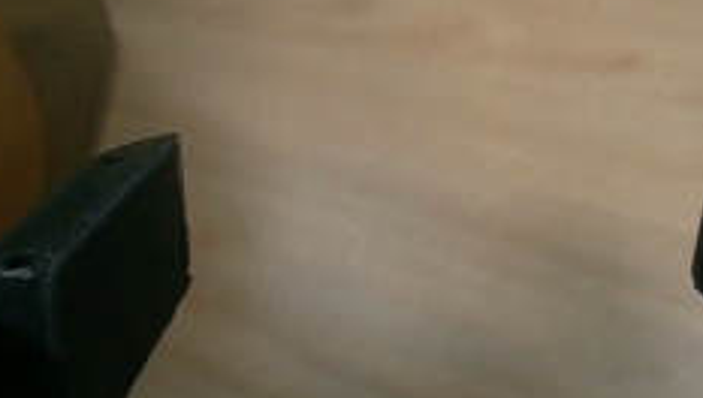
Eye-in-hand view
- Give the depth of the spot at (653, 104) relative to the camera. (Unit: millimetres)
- Roughly 177 millimetres.
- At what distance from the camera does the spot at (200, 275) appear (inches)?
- Its depth is about 6.5 inches.
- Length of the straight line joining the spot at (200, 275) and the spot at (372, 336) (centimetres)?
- The distance is about 4.6 centimetres.
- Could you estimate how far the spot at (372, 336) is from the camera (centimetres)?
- Close to 15.2 centimetres.
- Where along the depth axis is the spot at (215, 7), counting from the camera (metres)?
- I'd say 0.220 metres.
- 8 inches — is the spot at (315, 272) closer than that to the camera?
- Yes
